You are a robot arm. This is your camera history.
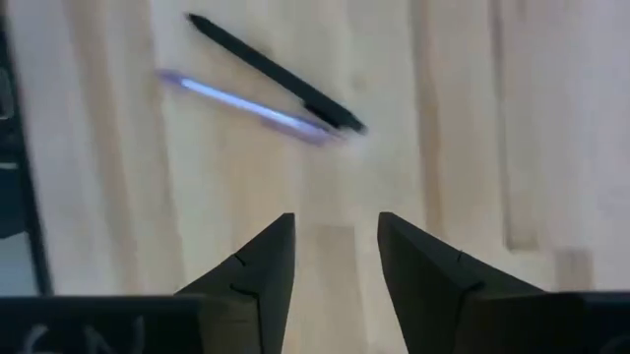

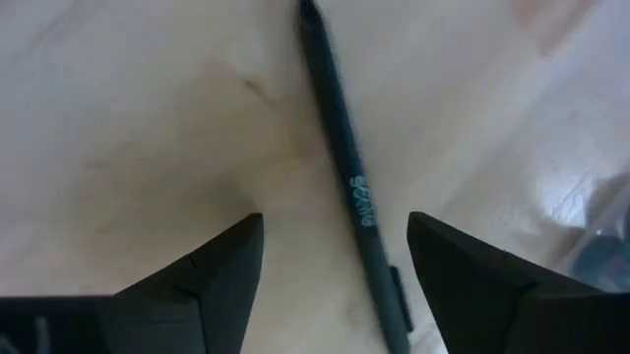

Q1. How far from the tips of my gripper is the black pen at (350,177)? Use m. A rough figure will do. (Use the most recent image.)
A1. 0.02

